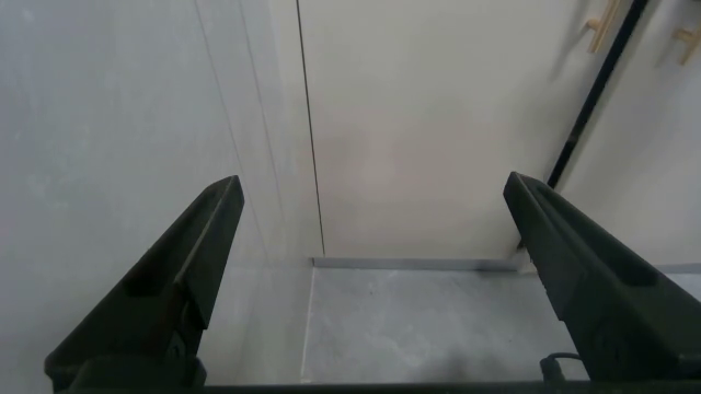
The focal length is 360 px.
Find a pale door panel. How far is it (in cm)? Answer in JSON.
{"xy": [439, 130], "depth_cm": 52.8}
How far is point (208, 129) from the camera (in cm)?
24.1
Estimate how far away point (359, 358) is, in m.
0.72
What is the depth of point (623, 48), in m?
0.45
